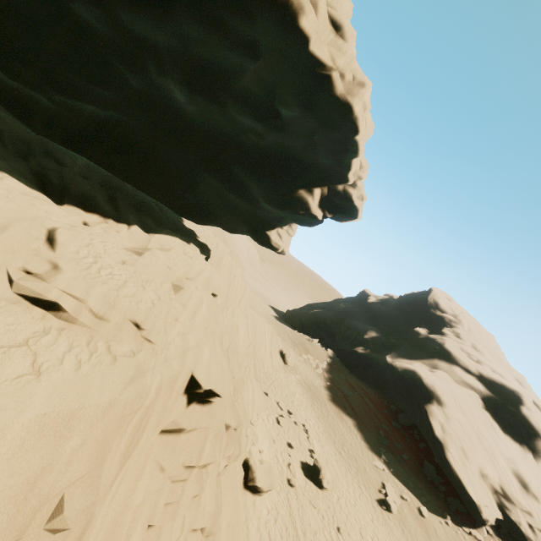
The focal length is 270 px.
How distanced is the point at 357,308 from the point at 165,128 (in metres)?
45.4

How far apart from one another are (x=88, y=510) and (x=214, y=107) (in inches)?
398

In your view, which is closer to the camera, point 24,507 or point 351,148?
point 24,507

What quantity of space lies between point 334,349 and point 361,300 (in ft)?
59.9

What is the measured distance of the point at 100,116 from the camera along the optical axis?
30.4 ft

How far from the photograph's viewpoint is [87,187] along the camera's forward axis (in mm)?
10500

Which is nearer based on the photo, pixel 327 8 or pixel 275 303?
pixel 327 8

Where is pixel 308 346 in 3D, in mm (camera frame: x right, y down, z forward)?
(5002, 10060, 35969)

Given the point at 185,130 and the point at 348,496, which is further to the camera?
the point at 348,496

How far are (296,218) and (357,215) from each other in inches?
123

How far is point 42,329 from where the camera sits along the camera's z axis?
4793 mm

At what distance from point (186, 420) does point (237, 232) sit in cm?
1135

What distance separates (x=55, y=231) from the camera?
7137 mm

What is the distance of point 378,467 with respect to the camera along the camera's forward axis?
20422mm

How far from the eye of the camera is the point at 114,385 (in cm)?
473

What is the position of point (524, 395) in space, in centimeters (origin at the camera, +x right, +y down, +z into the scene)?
(2688, 1319, 2862)

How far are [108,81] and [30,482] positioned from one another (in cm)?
893

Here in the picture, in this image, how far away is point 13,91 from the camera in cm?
745

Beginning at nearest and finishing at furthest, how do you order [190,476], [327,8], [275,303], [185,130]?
[327,8] → [190,476] → [185,130] → [275,303]

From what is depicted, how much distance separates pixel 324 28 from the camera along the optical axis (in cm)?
630

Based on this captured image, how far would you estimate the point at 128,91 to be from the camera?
7.99 m

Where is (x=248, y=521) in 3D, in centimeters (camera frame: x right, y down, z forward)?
(-86, 966, 1042)

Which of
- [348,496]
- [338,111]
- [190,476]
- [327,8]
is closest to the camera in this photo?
[327,8]
